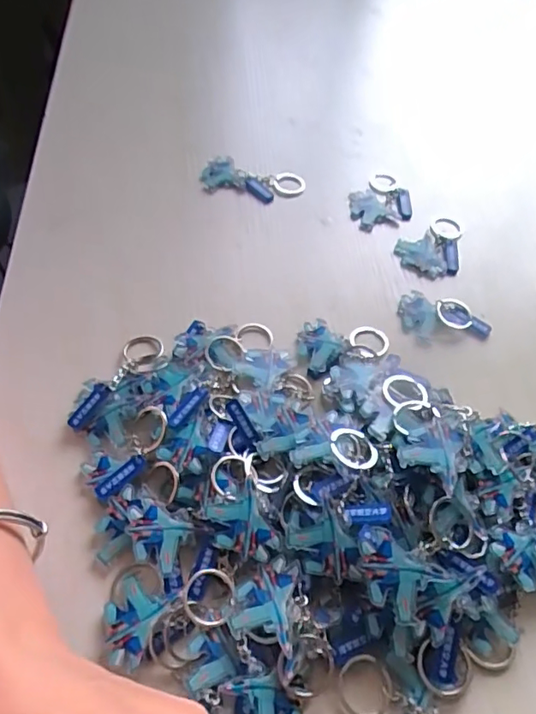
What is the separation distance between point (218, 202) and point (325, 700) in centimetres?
35.5

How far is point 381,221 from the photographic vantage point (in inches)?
16.69

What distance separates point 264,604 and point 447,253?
0.919 ft

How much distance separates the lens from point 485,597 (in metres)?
0.250

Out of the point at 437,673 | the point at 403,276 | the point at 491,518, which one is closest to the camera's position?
the point at 437,673

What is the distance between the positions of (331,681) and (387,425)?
12.3 centimetres

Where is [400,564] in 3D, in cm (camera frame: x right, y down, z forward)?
(6.0, 9.4, 24.1)

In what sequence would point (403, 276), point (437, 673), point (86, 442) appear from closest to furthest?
point (437, 673) → point (86, 442) → point (403, 276)

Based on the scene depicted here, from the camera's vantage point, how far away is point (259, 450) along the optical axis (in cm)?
28.5

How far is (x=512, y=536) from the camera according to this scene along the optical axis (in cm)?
26.6

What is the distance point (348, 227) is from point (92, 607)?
1.036ft

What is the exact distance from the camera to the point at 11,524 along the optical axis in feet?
0.719

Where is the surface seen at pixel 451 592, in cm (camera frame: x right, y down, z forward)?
(8.3, 10.6, 24.1)

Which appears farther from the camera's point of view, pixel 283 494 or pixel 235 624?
pixel 283 494

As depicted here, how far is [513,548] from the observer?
0.262m

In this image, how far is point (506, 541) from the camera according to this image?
26.2cm

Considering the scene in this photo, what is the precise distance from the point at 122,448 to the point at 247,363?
8.9 cm

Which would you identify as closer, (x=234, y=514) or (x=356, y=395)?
(x=234, y=514)

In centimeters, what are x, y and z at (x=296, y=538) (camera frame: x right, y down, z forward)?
(1.4, 8.6, 25.3)

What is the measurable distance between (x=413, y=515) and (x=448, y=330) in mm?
150

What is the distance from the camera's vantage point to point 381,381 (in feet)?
1.028

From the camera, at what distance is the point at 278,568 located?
0.838 feet
